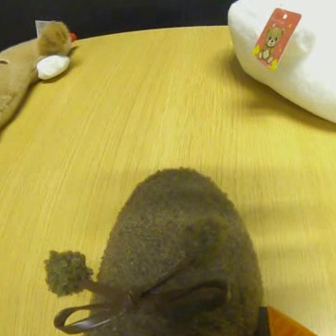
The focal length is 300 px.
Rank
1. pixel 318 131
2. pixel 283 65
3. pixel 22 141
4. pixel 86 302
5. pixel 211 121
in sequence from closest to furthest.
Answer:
pixel 86 302
pixel 283 65
pixel 318 131
pixel 211 121
pixel 22 141

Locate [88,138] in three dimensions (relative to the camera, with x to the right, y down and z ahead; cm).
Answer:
(-8.0, -3.4, 29.6)

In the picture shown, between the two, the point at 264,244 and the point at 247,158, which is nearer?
the point at 264,244

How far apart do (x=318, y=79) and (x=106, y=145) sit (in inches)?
7.82

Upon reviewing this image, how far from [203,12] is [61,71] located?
31.9 cm

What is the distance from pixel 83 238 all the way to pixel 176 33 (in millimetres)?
404

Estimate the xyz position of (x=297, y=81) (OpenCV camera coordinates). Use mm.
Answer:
(102, -85, 224)

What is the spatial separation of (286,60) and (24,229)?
0.874 feet

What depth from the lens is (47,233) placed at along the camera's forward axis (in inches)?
8.84

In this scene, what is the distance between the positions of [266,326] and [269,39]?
225mm

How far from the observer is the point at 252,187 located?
0.218m

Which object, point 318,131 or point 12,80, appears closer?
point 318,131

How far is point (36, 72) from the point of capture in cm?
38.7

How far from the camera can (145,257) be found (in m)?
0.128

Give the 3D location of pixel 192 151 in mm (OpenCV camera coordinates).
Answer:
(20, -16, 257)

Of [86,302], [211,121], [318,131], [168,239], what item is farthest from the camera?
[211,121]

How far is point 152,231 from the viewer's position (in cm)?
13.9

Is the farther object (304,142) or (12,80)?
(12,80)

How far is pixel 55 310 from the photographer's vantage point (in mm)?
178

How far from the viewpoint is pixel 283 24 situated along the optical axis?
197 mm

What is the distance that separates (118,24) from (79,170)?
1.476 feet

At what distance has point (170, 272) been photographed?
0.385ft

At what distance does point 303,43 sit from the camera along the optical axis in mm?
203
